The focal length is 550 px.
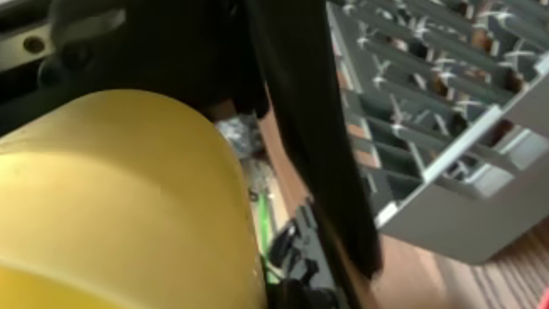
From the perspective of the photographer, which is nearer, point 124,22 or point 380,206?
point 124,22

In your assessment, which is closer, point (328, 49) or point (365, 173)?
point (328, 49)

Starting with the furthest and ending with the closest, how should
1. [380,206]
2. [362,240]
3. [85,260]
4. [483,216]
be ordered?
[380,206], [483,216], [362,240], [85,260]

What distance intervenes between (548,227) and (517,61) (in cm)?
11.7

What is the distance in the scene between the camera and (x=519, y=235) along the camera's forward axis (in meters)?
0.394

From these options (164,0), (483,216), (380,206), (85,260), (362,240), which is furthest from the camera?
(380,206)

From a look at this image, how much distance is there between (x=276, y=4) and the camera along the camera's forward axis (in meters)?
0.124

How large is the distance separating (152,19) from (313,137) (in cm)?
5.7

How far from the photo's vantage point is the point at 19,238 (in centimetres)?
6.1

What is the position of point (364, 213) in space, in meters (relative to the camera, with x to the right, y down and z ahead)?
(0.017, 0.011, 0.107)

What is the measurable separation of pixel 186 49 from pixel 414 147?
34.4 cm

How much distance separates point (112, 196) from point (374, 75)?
1.526ft

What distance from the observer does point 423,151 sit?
0.459 metres

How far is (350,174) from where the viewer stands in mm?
109

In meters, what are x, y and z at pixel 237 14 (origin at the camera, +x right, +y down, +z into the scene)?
(-0.010, -0.038, 0.146)

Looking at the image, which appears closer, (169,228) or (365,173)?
(169,228)

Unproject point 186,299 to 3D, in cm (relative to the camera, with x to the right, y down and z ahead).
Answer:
(-1.0, 1.7, 6.6)

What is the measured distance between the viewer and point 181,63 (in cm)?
15.1

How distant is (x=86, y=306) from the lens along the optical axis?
108 millimetres

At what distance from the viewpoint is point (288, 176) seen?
2.276 ft

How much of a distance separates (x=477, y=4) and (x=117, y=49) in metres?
0.403

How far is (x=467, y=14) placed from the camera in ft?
1.557

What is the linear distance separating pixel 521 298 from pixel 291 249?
0.782 ft
